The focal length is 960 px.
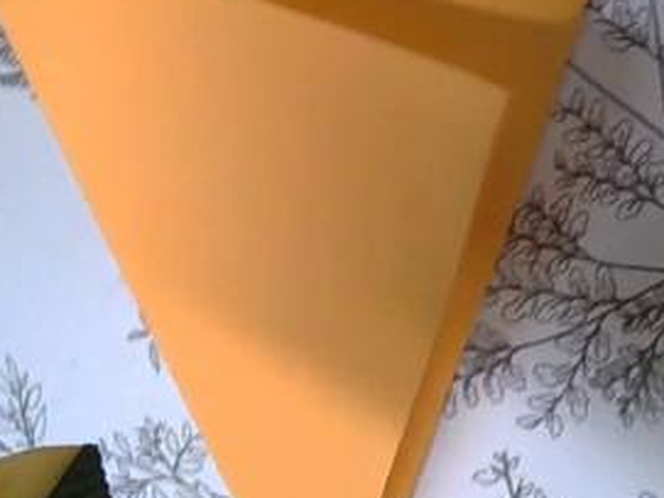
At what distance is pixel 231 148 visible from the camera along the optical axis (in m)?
0.150

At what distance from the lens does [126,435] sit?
0.170 m

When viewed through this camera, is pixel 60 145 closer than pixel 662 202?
No

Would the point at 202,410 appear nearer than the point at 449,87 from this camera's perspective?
No

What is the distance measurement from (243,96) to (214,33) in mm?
11

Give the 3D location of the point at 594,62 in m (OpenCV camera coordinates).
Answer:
(0.038, -0.027, 0.134)

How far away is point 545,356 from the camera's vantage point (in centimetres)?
14.1

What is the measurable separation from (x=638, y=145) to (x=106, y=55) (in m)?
0.086

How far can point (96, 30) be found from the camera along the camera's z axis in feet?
0.512

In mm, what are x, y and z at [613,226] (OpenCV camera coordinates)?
(40, -3, 135)

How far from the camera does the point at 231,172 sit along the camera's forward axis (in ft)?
0.496

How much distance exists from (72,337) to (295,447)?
0.150ft

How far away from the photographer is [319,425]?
152 millimetres

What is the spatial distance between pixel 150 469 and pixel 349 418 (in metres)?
0.040

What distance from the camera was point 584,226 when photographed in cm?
13.7

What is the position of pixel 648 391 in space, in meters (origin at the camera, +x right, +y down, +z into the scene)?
(0.045, 0.020, 0.136)

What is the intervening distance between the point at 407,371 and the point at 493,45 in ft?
0.162

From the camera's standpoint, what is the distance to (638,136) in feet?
0.435

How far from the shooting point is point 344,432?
0.493 ft

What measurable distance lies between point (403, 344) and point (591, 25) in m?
0.054
